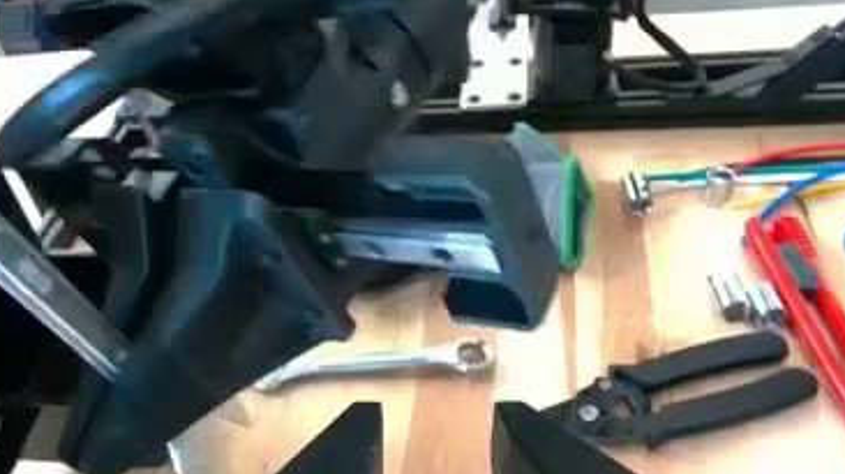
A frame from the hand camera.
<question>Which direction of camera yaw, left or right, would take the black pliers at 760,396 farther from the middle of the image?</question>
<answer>left</answer>
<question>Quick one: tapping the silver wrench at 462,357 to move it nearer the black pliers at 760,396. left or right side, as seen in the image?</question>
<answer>left</answer>
